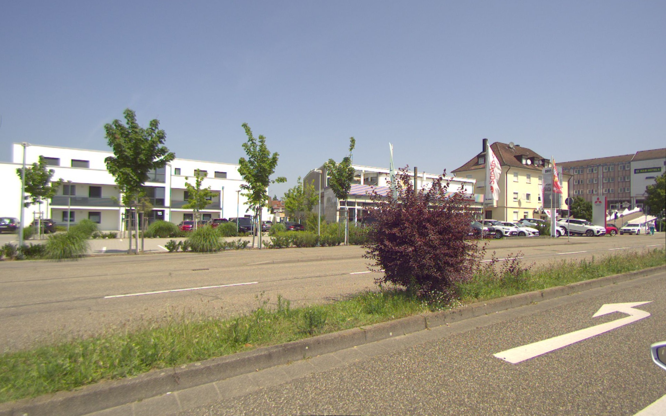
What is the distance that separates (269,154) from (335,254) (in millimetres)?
5554

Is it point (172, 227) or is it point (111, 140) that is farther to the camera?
point (172, 227)

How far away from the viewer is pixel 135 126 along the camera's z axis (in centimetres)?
1289

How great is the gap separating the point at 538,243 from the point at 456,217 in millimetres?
19456

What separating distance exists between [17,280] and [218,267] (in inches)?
184

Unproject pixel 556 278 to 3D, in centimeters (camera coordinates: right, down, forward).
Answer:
(447, 132, 690)

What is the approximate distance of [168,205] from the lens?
43.7 meters

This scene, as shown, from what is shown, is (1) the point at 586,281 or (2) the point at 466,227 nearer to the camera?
(2) the point at 466,227

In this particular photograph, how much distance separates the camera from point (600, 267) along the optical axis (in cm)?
860

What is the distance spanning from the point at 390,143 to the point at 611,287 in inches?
637

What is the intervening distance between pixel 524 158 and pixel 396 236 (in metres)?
57.5

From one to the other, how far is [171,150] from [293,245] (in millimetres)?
6626

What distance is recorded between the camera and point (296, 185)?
38645 millimetres

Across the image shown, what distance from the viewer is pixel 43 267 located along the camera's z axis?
1008 centimetres

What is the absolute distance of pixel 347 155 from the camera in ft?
63.2

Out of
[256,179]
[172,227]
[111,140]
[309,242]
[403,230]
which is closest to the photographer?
[403,230]

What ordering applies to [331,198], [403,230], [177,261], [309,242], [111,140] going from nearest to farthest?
[403,230] → [177,261] → [111,140] → [309,242] → [331,198]

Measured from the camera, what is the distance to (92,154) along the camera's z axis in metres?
41.0

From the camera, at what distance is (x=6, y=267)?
994 cm

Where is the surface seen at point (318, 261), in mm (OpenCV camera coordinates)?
(-613, 1735, 12144)

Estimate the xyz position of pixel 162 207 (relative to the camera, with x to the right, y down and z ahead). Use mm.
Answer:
(-21925, -365, 43348)

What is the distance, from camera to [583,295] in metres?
6.32

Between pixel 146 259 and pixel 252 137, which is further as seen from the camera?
pixel 252 137
